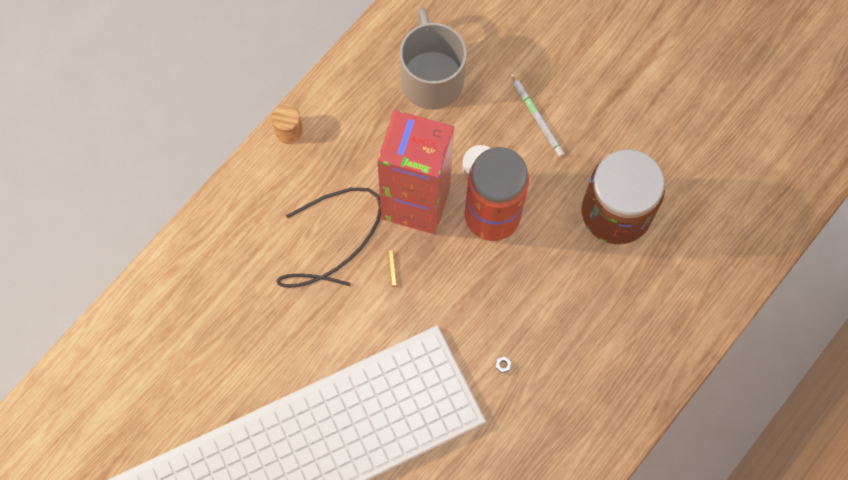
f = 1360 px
- the mug at (432,63) distance from viewpoint: 1.7 m
- the jar at (496,193) distance from viewpoint: 1.5 m
- the pencil at (538,117) distance from viewpoint: 1.7 m
- the point at (127,283) distance from viewpoint: 1.6 m
- the point at (785,363) distance from viewpoint: 2.3 m
- the point at (325,465) distance from viewpoint: 1.6 m
- the point at (576,184) range from camera: 1.7 m
